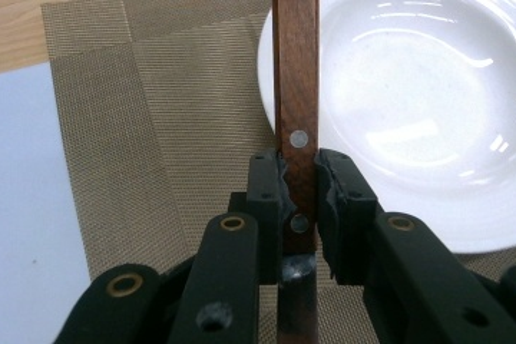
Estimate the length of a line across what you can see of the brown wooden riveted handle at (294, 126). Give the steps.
Actual size ~ 1.3 cm
Edges: (275, 126), (317, 126)
Size in pixels = 317 - 275 = 42 px
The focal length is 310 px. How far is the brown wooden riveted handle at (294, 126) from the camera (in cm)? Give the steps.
Distance = focal length * actual size / size in pixels = 310 * 1.3 / 42 = 9.6 cm
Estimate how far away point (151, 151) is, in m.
0.201
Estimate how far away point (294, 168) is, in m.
0.097
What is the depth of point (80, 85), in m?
0.211
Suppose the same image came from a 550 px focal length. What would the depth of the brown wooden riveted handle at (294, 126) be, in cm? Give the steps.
Distance = focal length * actual size / size in pixels = 550 * 1.3 / 42 = 17.0 cm
